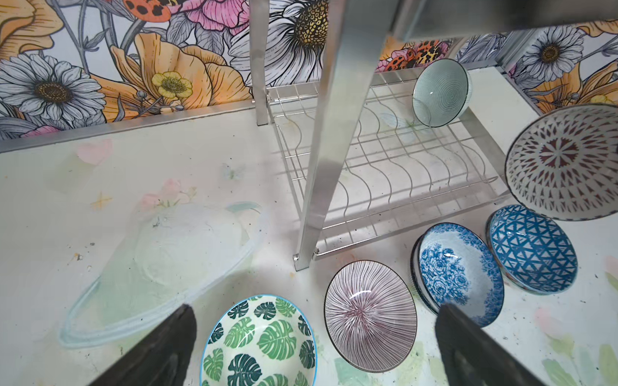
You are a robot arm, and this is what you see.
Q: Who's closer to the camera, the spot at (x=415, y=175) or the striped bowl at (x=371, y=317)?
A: The striped bowl at (x=371, y=317)
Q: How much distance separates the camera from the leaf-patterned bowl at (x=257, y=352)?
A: Around 32 centimeters
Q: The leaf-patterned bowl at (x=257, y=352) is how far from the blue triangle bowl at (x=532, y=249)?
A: Around 43 centimeters
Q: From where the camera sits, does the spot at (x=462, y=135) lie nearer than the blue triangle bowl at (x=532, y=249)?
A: Nope
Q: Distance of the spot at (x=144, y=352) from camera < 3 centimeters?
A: Nope
